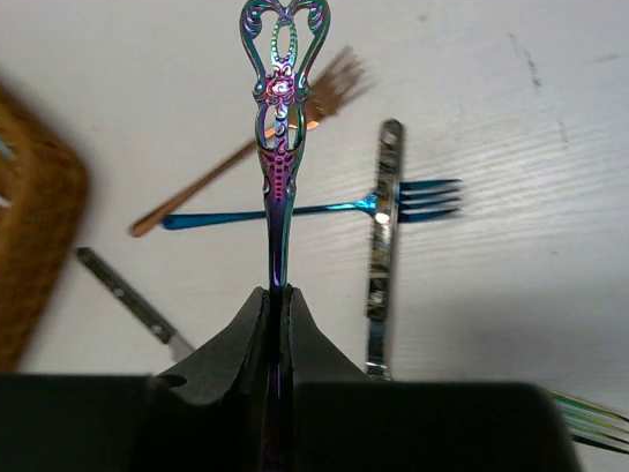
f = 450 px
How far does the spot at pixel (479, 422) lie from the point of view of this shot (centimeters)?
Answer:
about 3.2 centimeters
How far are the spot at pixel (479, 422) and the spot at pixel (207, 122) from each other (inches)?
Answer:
about 12.5 inches
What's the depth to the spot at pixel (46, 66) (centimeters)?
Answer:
about 38.9 centimeters
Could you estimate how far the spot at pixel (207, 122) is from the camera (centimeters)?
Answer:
about 32.2 centimeters
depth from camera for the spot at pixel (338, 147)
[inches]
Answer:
about 11.1 inches
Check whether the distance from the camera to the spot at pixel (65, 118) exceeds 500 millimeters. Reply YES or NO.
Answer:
NO
